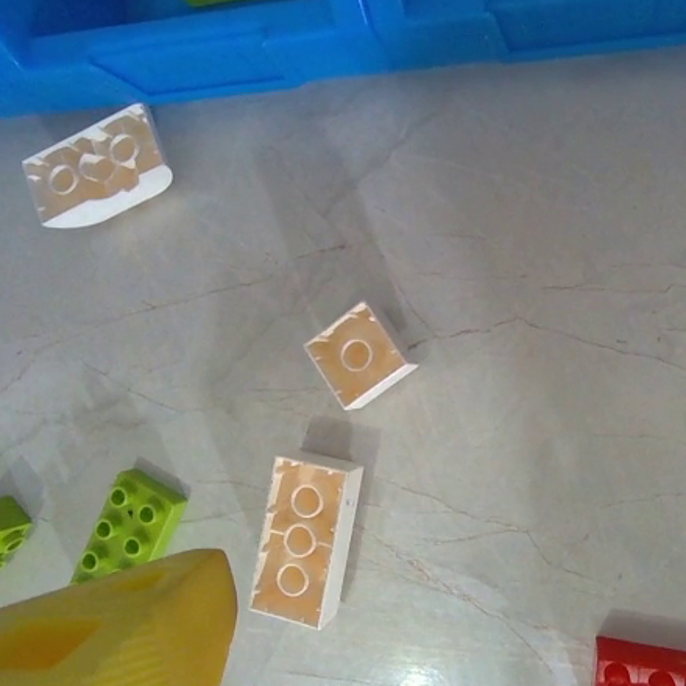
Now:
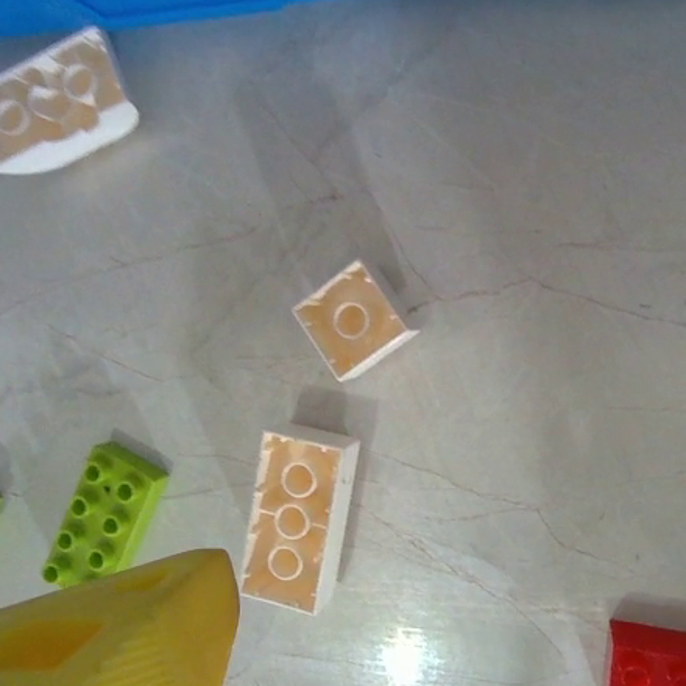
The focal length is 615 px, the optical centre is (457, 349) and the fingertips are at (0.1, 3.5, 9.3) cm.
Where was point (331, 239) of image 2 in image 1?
[339, 283]
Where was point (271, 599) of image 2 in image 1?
[279, 614]
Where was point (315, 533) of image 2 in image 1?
[321, 552]
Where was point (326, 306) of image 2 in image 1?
[334, 342]
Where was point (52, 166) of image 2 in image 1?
[95, 220]
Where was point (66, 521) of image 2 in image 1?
[91, 543]
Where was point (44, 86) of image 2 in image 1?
[92, 153]
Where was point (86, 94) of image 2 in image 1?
[128, 159]
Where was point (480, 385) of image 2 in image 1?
[474, 415]
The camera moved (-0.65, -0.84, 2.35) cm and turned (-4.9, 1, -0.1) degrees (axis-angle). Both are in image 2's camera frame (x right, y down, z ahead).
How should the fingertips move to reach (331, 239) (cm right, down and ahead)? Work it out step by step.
Match in image 1: (339, 283)
Lens distortion: small
Corrected for the turn = (339, 283) rotated by (4.9, -1, 0.1) degrees = (326, 229)
Parallax in y = 229 - 239 = -10 px
Pixels from centre = 229 - 349 = -120 px
Depth = (focal length · move down - pixels from centre · move ahead) / parallax = (615 · (-0.84) - (-120) · 2.35) / (-10) = (-516.6 - (-282)) / (-10) = -234.6 / (-10) = 23.5 cm
Right of the camera = (x - centre x) · depth / focal length = (331 - 457) · 23.5 / 615 = -4.8 cm
Down from the camera = (y - centre y) · depth / focal length = (239 - 349) · 23.5 / 615 = -4.2 cm
From the fingertips = (right, down, depth) - fingertips = (-4.8, -4.2, 23.5) - (0.1, 3.5, 9.3) = (-4.9, -7.7, 14.2) cm
Is that point where the fingertips would close? no
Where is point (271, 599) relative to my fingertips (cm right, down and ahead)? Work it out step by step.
Match in image 1: (279, 614)
Lens distortion: small
Corrected for the turn = (279, 614) rotated by (4.9, -1, 0.1) degrees = (273, 555)
Parallax in y = 555 - 599 = -44 px
Pixels from centre = 555 - 349 = 206 px
Depth = (focal length · move down - pixels from centre · move ahead) / parallax = (615 · (-0.84) - 206 · 2.35) / (-44) = (-516.6 - 484.1) / (-44) = -1000.7 / (-44) = 22.7 cm
Right of the camera = (x - centre x) · depth / focal length = (271 - 457) · 22.7 / 615 = -6.9 cm
Down from the camera = (y - centre y) · depth / focal length = (599 - 349) · 22.7 / 615 = 9.2 cm
From the fingertips = (right, down, depth) - fingertips = (-6.9, 9.2, 22.7) - (0.1, 3.5, 9.3) = (-7.0, 5.7, 13.4) cm
Is that point where the fingertips would close? no
